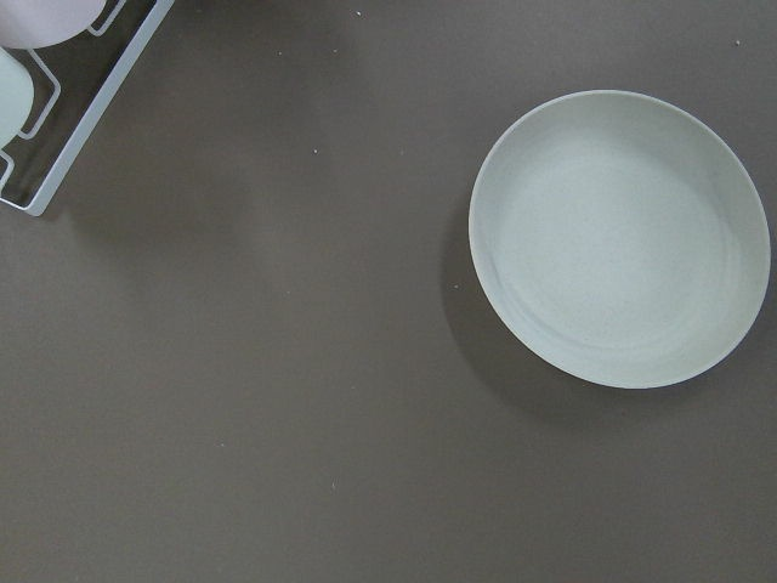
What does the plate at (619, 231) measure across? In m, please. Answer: 0.203 m
